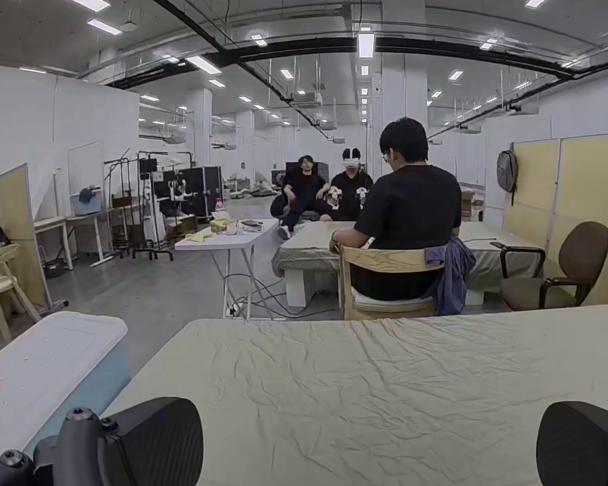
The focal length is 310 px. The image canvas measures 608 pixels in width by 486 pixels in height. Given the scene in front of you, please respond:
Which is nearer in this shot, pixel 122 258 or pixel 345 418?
pixel 345 418

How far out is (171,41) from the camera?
18.344ft

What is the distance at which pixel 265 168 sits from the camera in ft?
25.710

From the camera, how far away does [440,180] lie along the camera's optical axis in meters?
1.185

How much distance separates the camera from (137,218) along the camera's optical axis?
5030mm

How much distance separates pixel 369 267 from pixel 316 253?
3.001ft

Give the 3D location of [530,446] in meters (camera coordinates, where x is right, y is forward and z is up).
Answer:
(0.446, 0.414, -0.433)

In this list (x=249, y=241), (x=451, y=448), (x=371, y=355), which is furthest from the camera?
(x=249, y=241)

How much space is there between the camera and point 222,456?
1.758 ft

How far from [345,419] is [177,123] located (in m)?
8.345

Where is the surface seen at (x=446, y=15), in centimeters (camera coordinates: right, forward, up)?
(289.0, 515.5, 527.7)

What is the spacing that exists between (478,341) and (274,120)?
7.722m

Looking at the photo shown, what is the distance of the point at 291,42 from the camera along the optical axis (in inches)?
211.50

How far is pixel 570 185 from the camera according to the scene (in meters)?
1.717

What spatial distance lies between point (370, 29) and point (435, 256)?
243.84 inches

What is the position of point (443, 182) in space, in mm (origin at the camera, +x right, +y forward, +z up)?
(582, 1186, 266)

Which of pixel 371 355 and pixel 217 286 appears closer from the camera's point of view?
pixel 371 355

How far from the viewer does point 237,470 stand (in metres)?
0.499

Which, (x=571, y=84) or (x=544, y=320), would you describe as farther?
(x=571, y=84)

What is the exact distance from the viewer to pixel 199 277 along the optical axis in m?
3.250

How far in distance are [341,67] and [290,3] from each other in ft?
6.894

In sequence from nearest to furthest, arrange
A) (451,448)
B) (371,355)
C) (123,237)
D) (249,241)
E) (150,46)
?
(451,448) < (371,355) < (249,241) < (123,237) < (150,46)

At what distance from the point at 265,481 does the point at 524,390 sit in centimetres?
65.7
